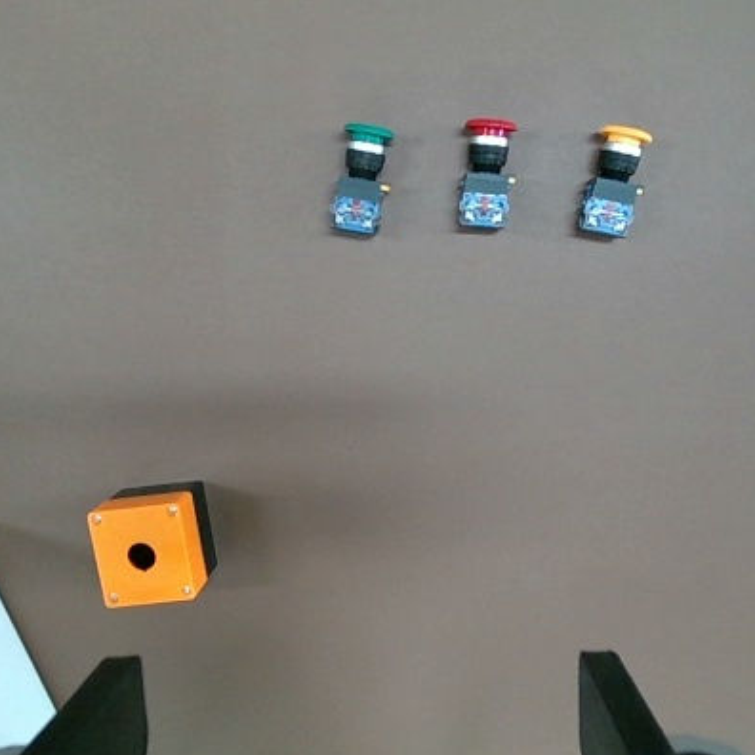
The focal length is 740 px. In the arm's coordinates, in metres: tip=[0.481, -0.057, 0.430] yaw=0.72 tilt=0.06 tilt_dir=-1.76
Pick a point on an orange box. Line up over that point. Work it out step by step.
Orange box: pixel (153, 548)
Where the gripper would land: (417, 387)
Error right in the image ≈ -0.203 m
Error up in the image ≈ -0.116 m
Image right, in the arm's axes = (cos(yaw), sin(yaw)) = (cos(0.72), sin(0.72)) = (0.752, 0.659)
Image up, in the arm's axes = (-sin(yaw), cos(yaw)) = (-0.659, 0.752)
Move = error right × image right + error up × image up = -0.203 × (0.752, 0.659) + (-0.116) × (-0.659, 0.752) = (-0.076, -0.221) m
Goal = tip + move = (0.481, -0.057) + (-0.076, -0.221) = (0.405, -0.278) m
Length of the move = √((-0.076)² + (-0.221)²) = 0.234 m
Lined up before moving (within 0.02 m)? 0.234 ≥ 0.02, so no
